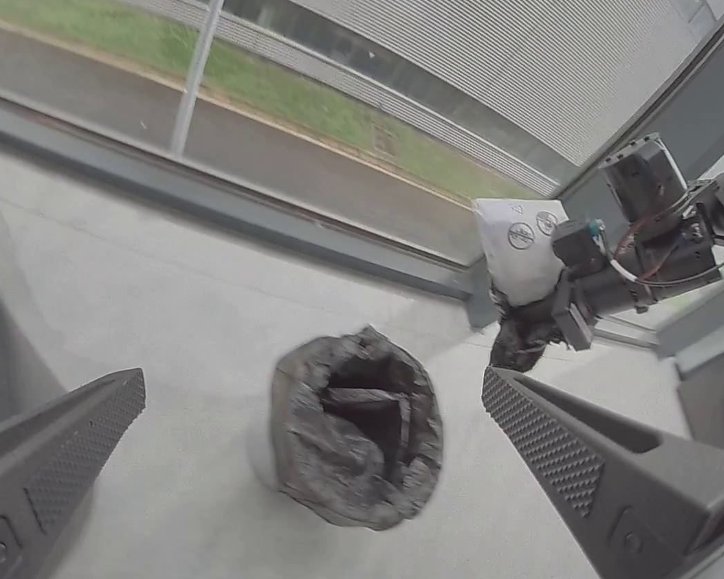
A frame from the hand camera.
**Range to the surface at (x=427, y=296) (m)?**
0.970

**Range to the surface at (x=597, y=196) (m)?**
0.715

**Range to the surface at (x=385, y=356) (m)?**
0.505

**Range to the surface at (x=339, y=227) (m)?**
0.845

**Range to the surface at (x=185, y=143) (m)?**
0.639

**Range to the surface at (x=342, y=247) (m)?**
0.824

